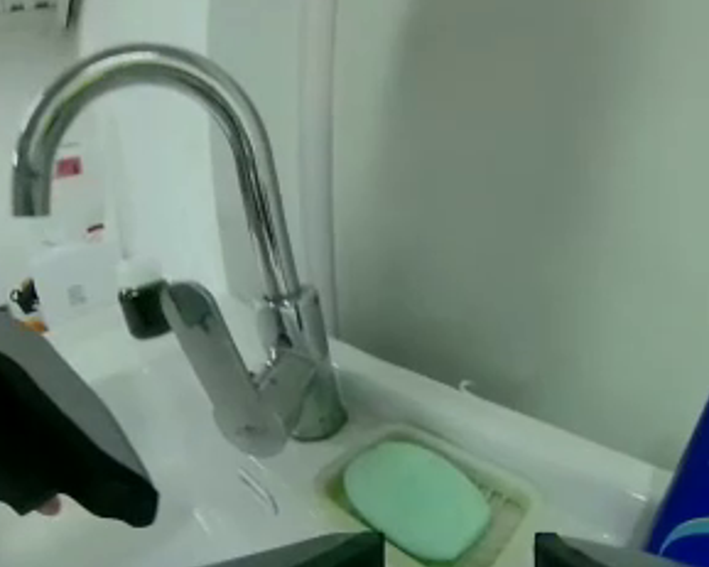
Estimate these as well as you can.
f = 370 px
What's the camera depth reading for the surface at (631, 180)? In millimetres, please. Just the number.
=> 236
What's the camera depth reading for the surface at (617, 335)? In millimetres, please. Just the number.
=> 262
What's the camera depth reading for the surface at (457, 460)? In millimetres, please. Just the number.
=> 213
